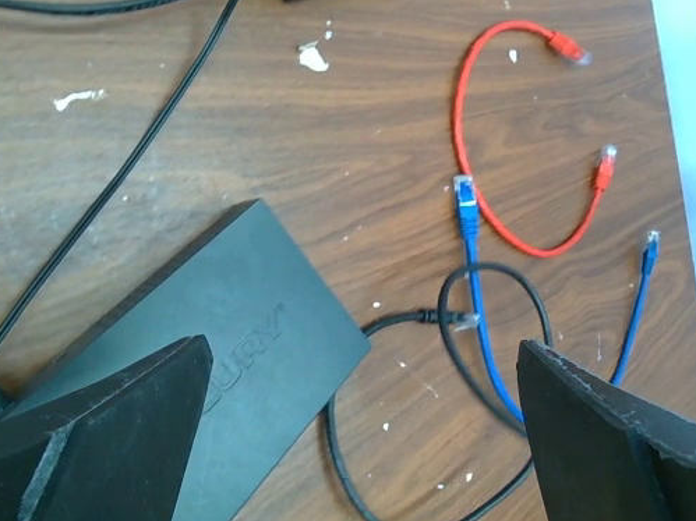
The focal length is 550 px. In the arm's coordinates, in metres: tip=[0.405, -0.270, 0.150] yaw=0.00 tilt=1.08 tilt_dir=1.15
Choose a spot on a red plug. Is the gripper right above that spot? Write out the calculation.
Red plug: pixel (560, 42)
Spot straight below the gripper: (192, 332)
Error right in the picture ≈ 0.284 m
Error up in the picture ≈ 0.230 m
Picture right, in the arm's axes = (cos(yaw), sin(yaw)) = (cos(0.00), sin(0.00)) = (1.000, 0.000)
Picture up, in the arm's axes = (-sin(yaw), cos(yaw)) = (0.000, 1.000)
Move = error right · picture right + error up · picture up = 0.284 · (1.000, 0.000) + 0.230 · (0.000, 1.000) = (0.284, 0.230) m
Target = tip + move = (0.405, -0.270) + (0.284, 0.230) = (0.689, -0.040) m
Length of the move = √(0.284² + 0.230²) = 0.365 m
Lined up (within 0.02 m)? 0.365 ≥ 0.02, so no
